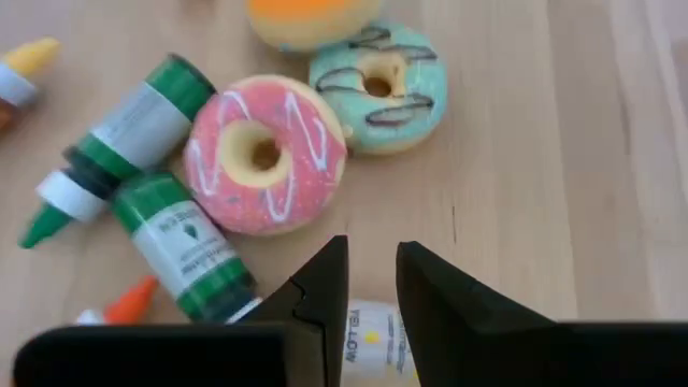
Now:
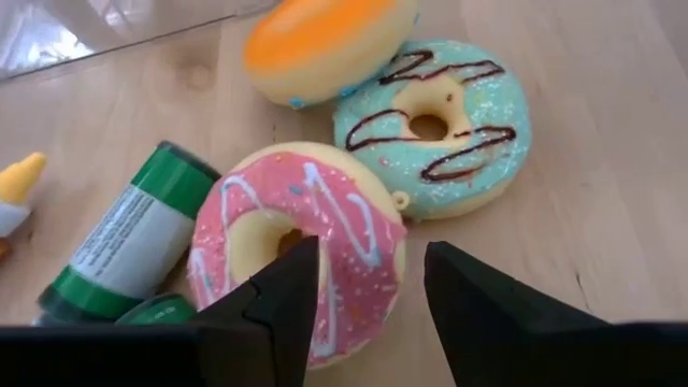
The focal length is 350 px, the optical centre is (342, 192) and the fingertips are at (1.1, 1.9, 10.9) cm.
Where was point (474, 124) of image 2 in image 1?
[408, 91]
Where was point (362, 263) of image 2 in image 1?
[314, 164]
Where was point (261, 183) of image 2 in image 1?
[252, 100]
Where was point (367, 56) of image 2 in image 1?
[343, 24]
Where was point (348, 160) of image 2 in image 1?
[317, 97]
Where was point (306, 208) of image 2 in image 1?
[282, 122]
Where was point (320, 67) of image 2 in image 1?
[310, 24]
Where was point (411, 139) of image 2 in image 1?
[362, 92]
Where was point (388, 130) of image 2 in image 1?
[348, 82]
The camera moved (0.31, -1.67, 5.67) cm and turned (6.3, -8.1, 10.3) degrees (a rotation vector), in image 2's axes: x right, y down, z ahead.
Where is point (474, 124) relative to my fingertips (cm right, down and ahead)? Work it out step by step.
In image 1: (408, 91)
Lens distortion: small
Without the rotation = (408, 91) rotated by (-6.3, 8.1, -10.3) degrees = (442, 114)
Parallax in x = 442 - 474 = -32 px
Pixels from centre = 442 - 342 = 100 px
Depth = (focal length · move right - pixels from centre · move ahead) / parallax = (350 · 0.31 - 100 · 5.67) / (-32) = (108.5 - 567) / (-32) = -458.5 / (-32) = 14.3 cm
Right of the camera = (x - centre x) · depth / focal length = (474 - 342) · 14.3 / 350 = 5.4 cm
Down from the camera = (y - centre y) · depth / focal length = (124 - 192) · 14.3 / 350 = -2.8 cm
Offset = (right, down, depth) - fingertips = (5.4, -2.8, 14.3) - (1.1, 1.9, 10.9) = (4.3, -4.7, 3.4) cm
Between the fingers? no
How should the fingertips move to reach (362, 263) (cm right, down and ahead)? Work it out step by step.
In image 1: (314, 164)
Lens distortion: small
Without the rotation = (314, 164) rotated by (-6.3, 8.1, -10.3) degrees = (362, 203)
Parallax in y = 203 - 263 = -60 px
Pixels from centre = 203 - 192 = 11 px
Depth = (focal length · move down - pixels from centre · move ahead) / parallax = (350 · (-1.67) - 11 · 5.67) / (-60) = (-584.5 - 62.37) / (-60) = -646.87 / (-60) = 10.8 cm
Right of the camera = (x - centre x) · depth / focal length = (362 - 342) · 10.8 / 350 = 0.6 cm
Down from the camera = (y - centre y) · depth / focal length = (263 - 192) · 10.8 / 350 = 2.2 cm
Offset = (right, down, depth) - fingertips = (0.6, 2.2, 10.8) - (1.1, 1.9, 10.9) = (-0.5, 0.3, -0.1) cm
Between the fingers? yes
